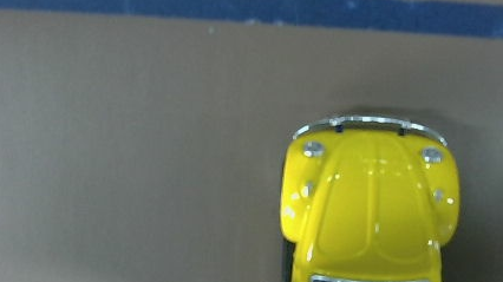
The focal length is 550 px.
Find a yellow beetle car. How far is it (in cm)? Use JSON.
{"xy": [371, 182], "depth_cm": 14.1}
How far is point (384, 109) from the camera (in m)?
0.169
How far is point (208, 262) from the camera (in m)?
0.174
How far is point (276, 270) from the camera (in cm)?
17.5
